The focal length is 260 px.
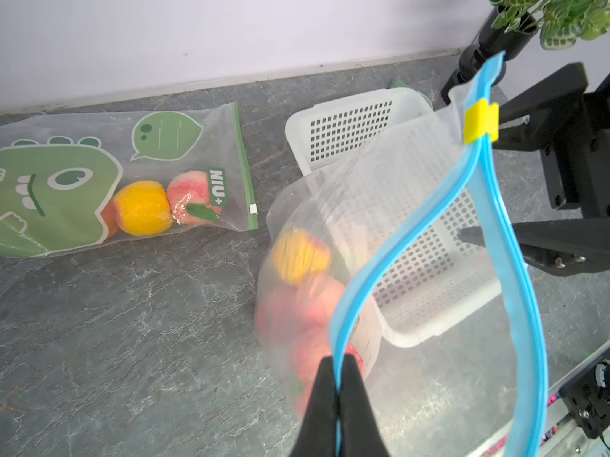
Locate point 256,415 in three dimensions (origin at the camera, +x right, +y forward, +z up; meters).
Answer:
(-0.060, 0.346, -0.228)

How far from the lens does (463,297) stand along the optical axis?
32.9 centimetres

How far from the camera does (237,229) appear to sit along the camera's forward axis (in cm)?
38.8

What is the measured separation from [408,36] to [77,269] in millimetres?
803

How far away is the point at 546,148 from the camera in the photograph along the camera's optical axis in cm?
15.9

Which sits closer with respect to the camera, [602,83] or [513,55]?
[602,83]

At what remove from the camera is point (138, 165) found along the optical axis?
396 millimetres

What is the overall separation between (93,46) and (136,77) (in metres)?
0.069

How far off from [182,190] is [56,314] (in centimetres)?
21.8

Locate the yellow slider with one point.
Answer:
[480,120]

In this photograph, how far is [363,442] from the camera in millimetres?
60

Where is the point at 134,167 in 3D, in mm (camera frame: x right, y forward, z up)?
(-240, 394, 82)

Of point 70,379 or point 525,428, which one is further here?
point 70,379

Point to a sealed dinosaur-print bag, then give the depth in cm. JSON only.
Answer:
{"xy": [53, 189], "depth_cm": 35.4}

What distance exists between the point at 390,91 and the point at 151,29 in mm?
425

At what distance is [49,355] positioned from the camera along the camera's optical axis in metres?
0.357

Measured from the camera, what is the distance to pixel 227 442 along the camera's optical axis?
0.335m

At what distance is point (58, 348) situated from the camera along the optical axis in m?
0.360

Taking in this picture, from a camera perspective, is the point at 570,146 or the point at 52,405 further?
the point at 52,405
